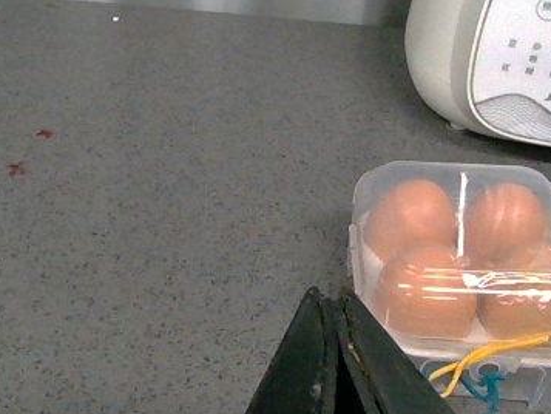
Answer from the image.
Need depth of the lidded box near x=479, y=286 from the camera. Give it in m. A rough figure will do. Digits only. 0.24
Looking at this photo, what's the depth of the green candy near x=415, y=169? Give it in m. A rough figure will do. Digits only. can't see any green candy
